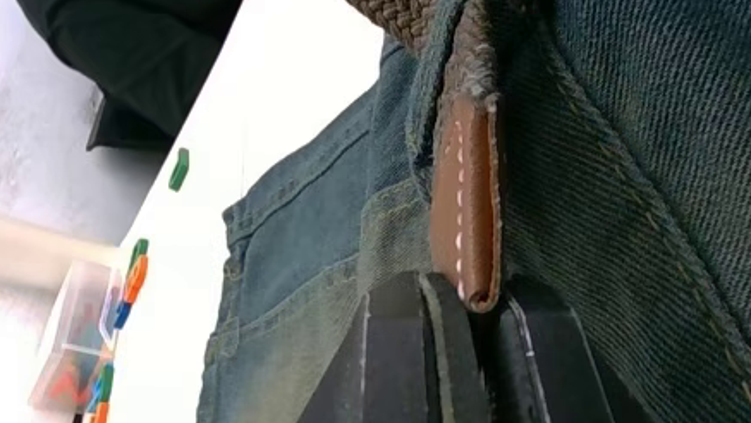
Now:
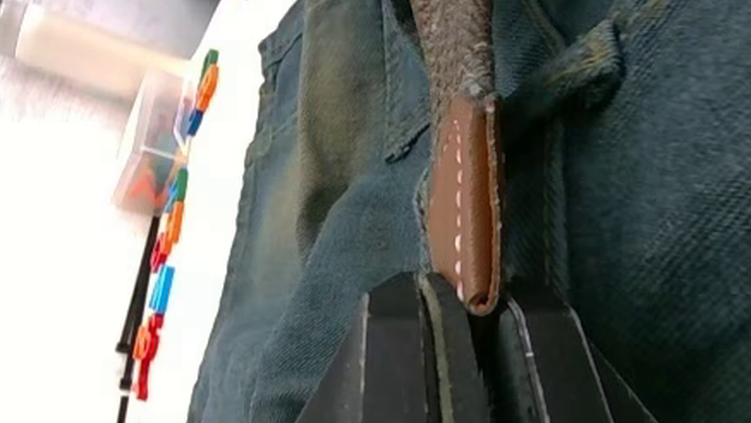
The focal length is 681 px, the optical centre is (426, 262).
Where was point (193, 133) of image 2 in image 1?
[120, 326]
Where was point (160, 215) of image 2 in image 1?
[82, 415]
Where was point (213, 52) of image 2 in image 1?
[143, 241]
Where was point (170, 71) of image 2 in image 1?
[97, 260]
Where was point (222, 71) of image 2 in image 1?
[151, 262]
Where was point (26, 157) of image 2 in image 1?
out of view
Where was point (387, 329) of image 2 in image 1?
on the gripper
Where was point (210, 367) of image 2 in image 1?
out of view
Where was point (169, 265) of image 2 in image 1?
out of view
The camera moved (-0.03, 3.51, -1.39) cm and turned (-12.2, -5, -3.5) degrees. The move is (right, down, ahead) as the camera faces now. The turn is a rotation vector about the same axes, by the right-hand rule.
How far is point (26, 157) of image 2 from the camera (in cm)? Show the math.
Same point in image 1: out of view, so can't triangulate
Depth ~ 70.9 cm
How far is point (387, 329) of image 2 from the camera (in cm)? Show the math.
Same point in image 1: it moves with the camera, so can't triangulate
Depth ~ 7.3 cm
